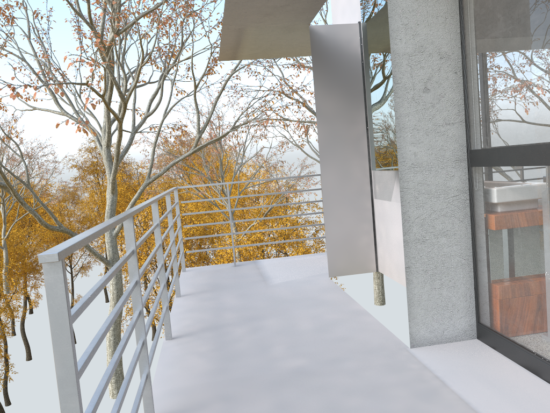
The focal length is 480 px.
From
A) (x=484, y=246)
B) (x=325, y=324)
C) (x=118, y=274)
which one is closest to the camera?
(x=484, y=246)

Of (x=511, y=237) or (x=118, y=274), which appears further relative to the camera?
(x=118, y=274)

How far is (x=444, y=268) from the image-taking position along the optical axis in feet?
8.80

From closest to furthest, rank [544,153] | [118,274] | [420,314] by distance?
[544,153]
[420,314]
[118,274]

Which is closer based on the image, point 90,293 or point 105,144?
point 90,293

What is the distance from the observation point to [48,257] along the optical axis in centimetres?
103

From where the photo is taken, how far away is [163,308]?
3142mm

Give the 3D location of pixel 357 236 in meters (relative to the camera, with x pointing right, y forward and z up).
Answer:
(0.78, 4.48, -0.33)

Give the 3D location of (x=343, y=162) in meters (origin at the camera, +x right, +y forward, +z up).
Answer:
(0.64, 4.42, 0.36)

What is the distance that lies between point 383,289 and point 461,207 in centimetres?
1843

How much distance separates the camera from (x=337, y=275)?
4476 millimetres

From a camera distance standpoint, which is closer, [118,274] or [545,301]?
[545,301]

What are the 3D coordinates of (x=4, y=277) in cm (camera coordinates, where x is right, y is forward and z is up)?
(-2647, 4663, -738)

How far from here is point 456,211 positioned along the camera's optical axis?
2671 millimetres

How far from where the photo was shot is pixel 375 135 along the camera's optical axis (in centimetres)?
367

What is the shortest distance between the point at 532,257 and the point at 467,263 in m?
0.65

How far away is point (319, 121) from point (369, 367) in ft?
8.08

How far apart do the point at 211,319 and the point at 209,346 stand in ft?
1.81

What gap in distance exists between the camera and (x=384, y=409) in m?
2.07

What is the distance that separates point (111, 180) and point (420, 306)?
14.1 m

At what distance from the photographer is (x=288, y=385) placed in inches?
93.0

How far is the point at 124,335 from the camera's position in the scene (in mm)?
1764

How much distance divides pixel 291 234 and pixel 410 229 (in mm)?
44370
